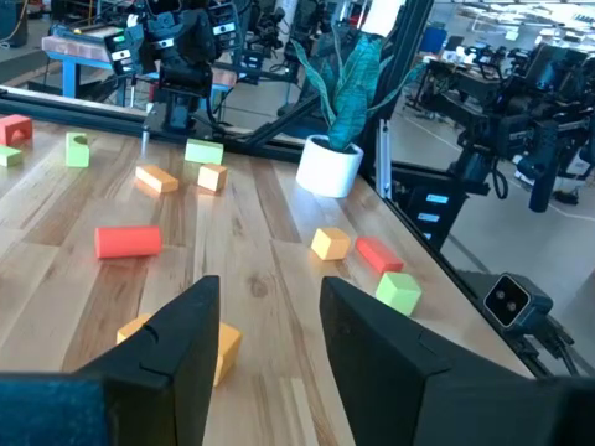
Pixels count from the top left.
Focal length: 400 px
1. If someone blew on the red bar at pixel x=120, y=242 from the side facing away from the middle of the photo, which way would it drift in the image, right or left?
Options: left | right
right
2. Would it be wrong to say the gripper is to the right of the red bar in the wrist camera image?
Options: yes | no
no
